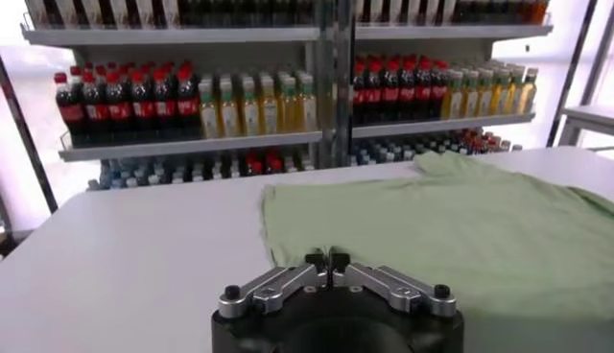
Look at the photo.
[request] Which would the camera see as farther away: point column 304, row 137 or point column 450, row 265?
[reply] It's point column 304, row 137.
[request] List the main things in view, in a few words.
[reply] Gripper, white table, green cloth, shelves, drink bottles
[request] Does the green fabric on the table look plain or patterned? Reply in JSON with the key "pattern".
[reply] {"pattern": "plain"}
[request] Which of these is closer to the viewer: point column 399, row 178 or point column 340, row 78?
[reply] Should be point column 399, row 178.
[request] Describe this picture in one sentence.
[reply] A robot gripper points over a white table with a pale green piece of cloth or clothing laid on it, in front of shelves stocked with bottled drinks.
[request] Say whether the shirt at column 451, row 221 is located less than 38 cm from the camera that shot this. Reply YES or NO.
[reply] NO
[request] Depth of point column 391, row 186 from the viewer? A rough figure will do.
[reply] About 61 cm from the camera.
